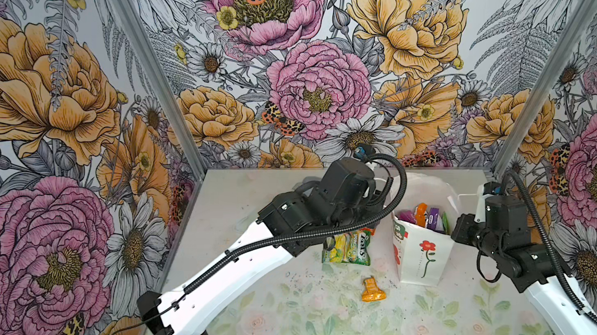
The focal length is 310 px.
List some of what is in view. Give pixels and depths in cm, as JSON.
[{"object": "purple Fox's candy bag", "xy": [432, 217], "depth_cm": 85.7}, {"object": "small orange snack packet", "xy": [372, 293], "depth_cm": 90.0}]
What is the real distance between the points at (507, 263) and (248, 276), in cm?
42.2
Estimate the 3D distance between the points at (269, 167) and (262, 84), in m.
0.356
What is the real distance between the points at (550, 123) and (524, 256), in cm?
68.5
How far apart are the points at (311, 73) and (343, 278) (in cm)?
63.7
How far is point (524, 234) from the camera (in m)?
0.553
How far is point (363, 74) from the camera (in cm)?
96.8
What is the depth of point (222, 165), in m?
1.249
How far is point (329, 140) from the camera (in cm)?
116.0
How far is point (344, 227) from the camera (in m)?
0.412
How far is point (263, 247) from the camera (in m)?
0.411
